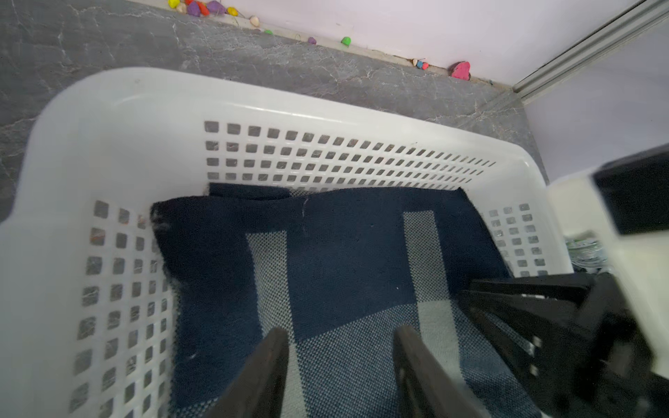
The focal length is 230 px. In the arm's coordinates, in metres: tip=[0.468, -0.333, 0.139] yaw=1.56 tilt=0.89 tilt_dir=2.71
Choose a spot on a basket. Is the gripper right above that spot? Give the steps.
Basket: pixel (143, 134)
Spot straight below the gripper: (281, 316)
Offset right in the picture ~ -0.085 m
Offset up in the picture ~ 0.081 m
Picture right, in the arm's axes = (cos(yaw), sin(yaw)) = (cos(1.56), sin(1.56)) = (0.011, 1.000)
Picture up, in the arm's axes = (-sin(yaw), cos(yaw)) = (-1.000, 0.011)
Move = offset right * picture right + offset up * picture up = -0.085 * (0.011, 1.000) + 0.081 * (-1.000, 0.011) = (-0.082, -0.084) m
New position = tip + move = (0.468, -0.333) + (-0.082, -0.084) = (0.386, -0.417) m
Distance to move = sqrt((-0.082)**2 + (-0.084)**2) = 0.117 m
Lined up (within 0.02 m)? 0.117 >= 0.02, so no
